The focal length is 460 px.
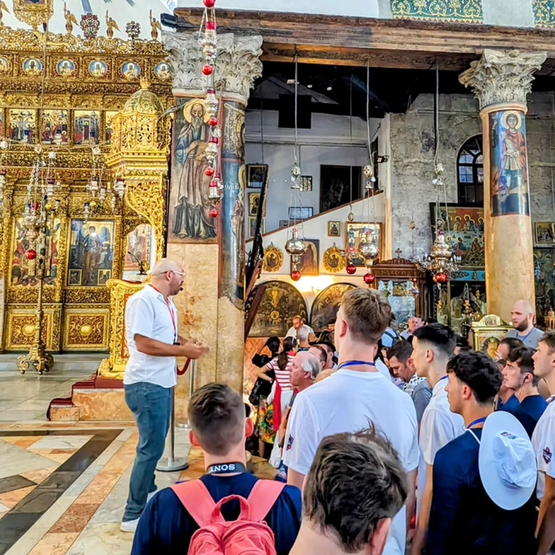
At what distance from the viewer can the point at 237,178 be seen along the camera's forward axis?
26.9 ft

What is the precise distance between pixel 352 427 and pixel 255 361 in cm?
443

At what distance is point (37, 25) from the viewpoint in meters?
12.6

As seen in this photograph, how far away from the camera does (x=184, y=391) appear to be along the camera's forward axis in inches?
297

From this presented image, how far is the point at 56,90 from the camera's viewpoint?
14027 millimetres

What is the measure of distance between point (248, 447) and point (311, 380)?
2612 mm

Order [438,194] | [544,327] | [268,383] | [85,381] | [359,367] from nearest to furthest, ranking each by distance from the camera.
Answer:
[359,367] < [268,383] < [85,381] < [544,327] < [438,194]

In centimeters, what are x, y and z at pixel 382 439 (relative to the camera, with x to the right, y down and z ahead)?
(25, 39, 112)

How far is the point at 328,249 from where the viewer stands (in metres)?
15.2

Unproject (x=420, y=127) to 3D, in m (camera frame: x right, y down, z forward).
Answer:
(4.68, -4.90, 15.07)

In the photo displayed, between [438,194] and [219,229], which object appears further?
[438,194]

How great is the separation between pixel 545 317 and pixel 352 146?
387 inches

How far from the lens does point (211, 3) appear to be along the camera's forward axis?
4433 millimetres

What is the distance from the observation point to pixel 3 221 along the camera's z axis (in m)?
14.1

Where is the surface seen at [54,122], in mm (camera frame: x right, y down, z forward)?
(-6822, -4743, 14112)

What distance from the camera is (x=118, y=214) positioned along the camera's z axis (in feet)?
48.0

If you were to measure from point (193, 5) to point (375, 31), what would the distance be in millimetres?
3448

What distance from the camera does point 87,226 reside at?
14.5 metres

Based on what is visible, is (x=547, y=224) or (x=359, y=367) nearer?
(x=359, y=367)

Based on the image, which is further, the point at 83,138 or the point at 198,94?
the point at 83,138

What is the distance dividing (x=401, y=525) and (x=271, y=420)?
3.40m

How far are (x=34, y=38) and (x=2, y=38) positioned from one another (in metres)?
0.90

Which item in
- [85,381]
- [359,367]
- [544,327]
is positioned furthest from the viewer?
[544,327]
